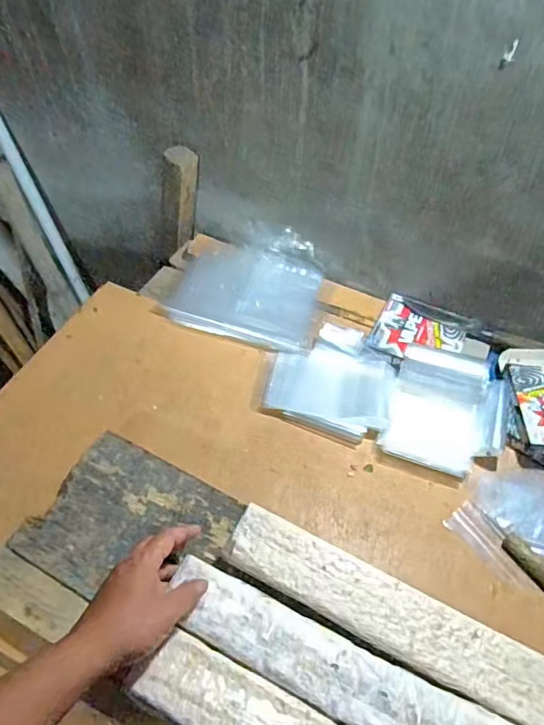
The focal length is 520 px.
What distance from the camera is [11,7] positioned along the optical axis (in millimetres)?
835

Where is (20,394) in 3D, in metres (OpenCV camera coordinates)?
(-0.356, 0.046, 0.737)

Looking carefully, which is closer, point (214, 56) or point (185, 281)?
point (214, 56)

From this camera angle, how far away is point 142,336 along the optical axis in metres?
0.824

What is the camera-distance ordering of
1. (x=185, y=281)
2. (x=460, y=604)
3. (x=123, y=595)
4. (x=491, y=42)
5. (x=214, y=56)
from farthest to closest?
(x=185, y=281) > (x=214, y=56) > (x=460, y=604) > (x=491, y=42) > (x=123, y=595)

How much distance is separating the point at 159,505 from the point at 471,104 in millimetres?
608

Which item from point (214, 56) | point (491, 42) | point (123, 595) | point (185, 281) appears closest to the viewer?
point (123, 595)

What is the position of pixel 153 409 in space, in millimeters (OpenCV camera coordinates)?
(-172, 68, 753)

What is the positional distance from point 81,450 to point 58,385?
0.110 m

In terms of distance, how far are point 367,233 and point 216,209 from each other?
28.6cm

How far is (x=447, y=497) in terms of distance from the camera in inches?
27.35

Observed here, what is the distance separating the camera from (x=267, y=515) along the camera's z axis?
589 millimetres

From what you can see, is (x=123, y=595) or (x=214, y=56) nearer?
(x=123, y=595)

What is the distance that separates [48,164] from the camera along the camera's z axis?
109.0 centimetres

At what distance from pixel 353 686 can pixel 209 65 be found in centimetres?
77.8

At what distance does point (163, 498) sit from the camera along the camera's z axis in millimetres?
635

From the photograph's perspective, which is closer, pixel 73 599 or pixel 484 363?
pixel 73 599

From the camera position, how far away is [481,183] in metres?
0.683

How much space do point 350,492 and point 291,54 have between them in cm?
57.4

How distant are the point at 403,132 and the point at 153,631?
2.116 feet

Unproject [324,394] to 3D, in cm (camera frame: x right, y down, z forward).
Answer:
(7.8, 4.7, 76.9)

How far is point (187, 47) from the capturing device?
729 mm

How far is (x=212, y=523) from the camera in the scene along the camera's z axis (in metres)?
0.617
